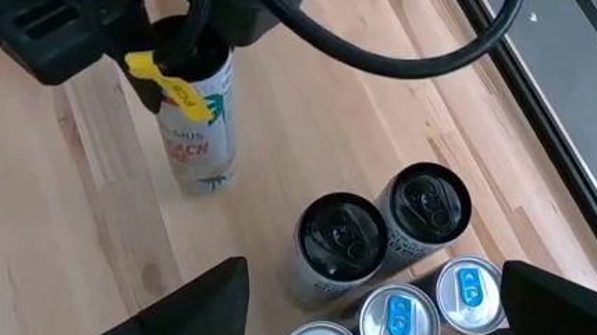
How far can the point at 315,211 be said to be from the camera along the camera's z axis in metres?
0.27

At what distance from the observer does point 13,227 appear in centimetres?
44.5

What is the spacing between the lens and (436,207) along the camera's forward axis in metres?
0.28

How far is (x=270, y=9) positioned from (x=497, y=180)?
0.41 meters

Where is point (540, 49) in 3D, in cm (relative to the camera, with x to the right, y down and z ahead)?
(96.3, -47.2, 173.3)

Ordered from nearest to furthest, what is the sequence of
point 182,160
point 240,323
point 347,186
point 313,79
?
point 240,323, point 182,160, point 347,186, point 313,79

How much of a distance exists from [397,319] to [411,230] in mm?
56

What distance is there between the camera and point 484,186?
50.6cm

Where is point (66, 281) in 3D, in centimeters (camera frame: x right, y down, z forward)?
(-21.3, 10.6, 43.0)

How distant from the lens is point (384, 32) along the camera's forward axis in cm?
57.8

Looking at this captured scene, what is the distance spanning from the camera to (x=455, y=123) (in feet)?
1.76

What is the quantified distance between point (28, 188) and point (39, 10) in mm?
314

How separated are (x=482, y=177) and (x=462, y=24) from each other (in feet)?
0.72

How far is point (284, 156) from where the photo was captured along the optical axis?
1.479 feet

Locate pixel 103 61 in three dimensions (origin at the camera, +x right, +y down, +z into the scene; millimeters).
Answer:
(-211, -114, 523)

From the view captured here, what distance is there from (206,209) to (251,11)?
0.811 ft

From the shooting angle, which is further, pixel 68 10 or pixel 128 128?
pixel 128 128

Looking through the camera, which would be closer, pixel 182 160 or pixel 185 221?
pixel 182 160

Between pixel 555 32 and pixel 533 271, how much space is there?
80.46 inches

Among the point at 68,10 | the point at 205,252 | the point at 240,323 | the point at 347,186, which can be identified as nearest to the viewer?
the point at 240,323

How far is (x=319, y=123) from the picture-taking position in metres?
0.47

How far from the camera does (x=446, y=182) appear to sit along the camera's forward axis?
28.6 cm

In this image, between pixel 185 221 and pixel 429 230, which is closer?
pixel 429 230
